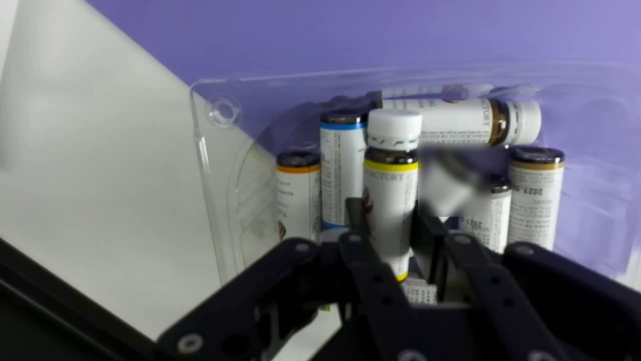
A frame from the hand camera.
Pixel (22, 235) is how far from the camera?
9.4 in
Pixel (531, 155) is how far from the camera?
7.0 in
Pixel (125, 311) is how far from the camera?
10.0 in
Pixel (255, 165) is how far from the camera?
8.2 in
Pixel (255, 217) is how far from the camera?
8.6 in
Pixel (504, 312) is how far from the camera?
3.4 in
